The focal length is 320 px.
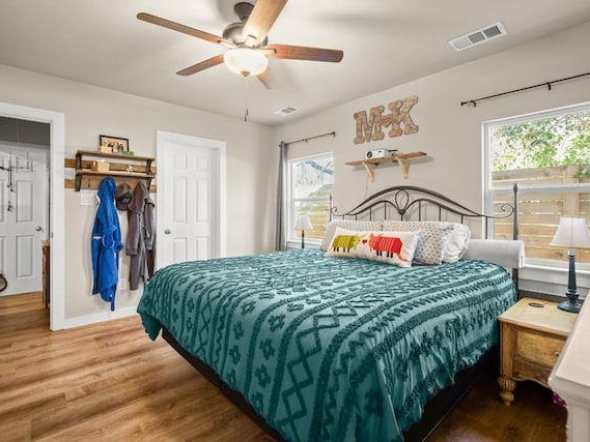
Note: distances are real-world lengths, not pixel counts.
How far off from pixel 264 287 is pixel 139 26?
82.9 inches

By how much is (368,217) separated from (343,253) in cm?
103

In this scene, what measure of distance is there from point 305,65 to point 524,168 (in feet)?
6.85

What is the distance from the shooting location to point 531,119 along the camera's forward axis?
264 cm

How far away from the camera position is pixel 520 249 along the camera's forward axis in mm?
2460

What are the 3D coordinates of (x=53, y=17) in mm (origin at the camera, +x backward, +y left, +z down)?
(-2220, 1675, -1416)

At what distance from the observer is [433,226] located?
8.83ft

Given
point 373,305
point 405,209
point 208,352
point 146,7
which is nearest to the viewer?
point 373,305

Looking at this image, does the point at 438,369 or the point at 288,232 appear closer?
the point at 438,369

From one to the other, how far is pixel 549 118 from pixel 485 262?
4.14ft

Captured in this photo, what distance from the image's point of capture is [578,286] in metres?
2.37

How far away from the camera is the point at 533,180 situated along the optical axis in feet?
8.73

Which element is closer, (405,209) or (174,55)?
(174,55)

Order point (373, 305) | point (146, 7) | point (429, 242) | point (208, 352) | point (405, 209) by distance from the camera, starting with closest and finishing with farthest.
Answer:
point (373, 305) < point (208, 352) < point (146, 7) < point (429, 242) < point (405, 209)

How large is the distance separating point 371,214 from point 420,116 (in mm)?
1149

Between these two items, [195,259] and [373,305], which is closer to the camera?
[373,305]

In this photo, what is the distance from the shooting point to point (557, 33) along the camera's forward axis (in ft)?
8.00

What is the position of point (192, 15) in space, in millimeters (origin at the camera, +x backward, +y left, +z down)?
(-2190, 701, -1408)

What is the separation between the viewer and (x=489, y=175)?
9.41 feet

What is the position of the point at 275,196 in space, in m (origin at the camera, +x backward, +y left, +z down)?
(-5.03, 0.31, -0.39)

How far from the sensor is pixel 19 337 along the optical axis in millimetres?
2983

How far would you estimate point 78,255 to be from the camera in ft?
11.1

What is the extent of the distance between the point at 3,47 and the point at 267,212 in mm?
3327
